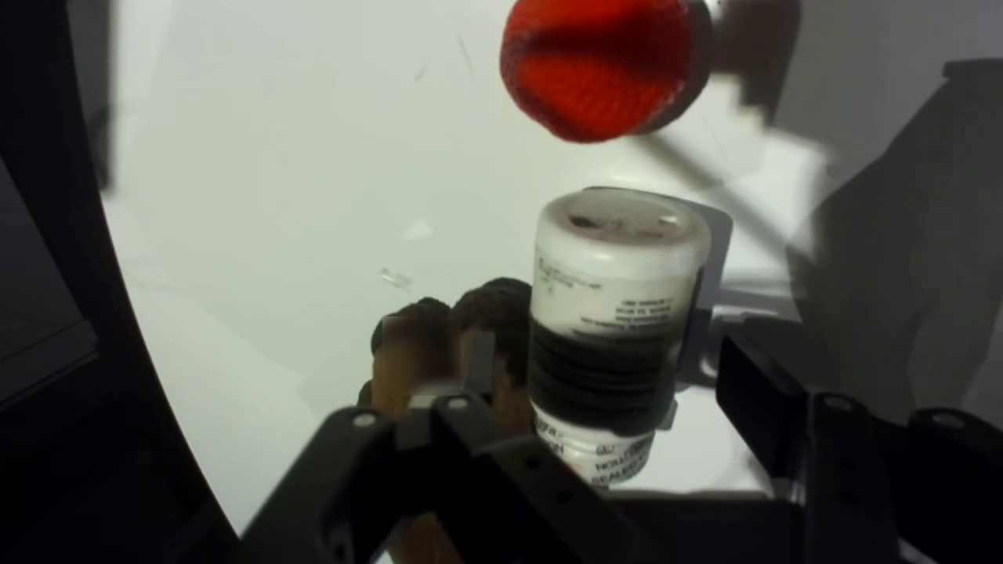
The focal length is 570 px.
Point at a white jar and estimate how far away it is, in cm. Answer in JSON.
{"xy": [611, 298], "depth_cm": 14.0}
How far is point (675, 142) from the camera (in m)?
0.16
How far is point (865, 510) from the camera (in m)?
0.08
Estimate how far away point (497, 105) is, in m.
0.18
